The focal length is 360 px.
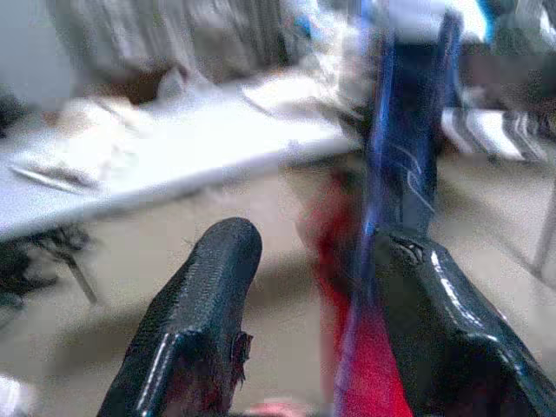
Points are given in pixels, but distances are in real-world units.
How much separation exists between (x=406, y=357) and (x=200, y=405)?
0.042m

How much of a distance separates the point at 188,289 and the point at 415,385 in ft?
0.158

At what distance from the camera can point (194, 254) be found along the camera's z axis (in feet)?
0.256

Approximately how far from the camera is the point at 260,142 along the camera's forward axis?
799 millimetres

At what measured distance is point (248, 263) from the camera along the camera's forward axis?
0.086 m

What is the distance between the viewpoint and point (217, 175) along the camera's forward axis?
2.343 feet

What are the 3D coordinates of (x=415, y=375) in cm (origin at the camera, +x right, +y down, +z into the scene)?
(2.7, 3.3, 6.9)

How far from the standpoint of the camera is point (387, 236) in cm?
8.7

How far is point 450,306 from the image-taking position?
0.064 m

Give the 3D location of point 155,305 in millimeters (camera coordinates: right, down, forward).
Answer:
(-24, 17, 65)

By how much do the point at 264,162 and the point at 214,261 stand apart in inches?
25.52

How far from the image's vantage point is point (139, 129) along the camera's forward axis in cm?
90.9

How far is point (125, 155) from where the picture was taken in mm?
822

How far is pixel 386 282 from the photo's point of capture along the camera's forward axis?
0.086 meters

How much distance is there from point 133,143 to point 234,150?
10.47 inches

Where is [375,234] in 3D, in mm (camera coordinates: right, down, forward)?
(25, 6, 95)
